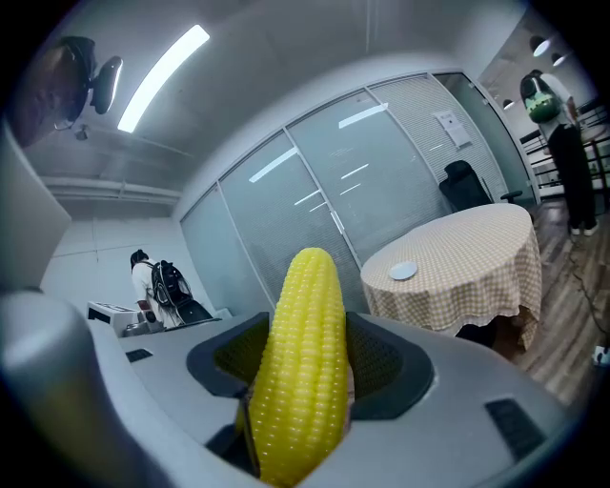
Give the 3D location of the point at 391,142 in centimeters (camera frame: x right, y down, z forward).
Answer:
(83.6, -99.4, 113.2)

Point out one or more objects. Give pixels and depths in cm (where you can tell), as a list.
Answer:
- corn cob [302, 363]
- plate [402, 272]: 53.8 cm
- table [467, 253]

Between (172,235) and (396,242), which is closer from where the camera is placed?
(396,242)

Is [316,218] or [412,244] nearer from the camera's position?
[412,244]

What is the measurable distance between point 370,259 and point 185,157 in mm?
3029

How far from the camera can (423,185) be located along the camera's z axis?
1.105m

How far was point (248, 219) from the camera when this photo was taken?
5.214ft

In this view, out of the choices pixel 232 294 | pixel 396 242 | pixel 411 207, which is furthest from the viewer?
pixel 232 294

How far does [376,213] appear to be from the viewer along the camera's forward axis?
4.124ft

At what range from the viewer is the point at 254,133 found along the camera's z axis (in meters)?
1.460

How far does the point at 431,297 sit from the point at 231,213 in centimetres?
191.6

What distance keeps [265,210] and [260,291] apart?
3.122 ft

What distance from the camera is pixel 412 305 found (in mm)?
402

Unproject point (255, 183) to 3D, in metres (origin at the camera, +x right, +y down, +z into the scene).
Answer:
(-0.573, -0.680, 1.523)

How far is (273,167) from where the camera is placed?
1454 millimetres

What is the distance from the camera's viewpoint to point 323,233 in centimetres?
140.1

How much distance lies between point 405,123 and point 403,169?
54.6 centimetres

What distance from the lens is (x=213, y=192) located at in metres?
1.688
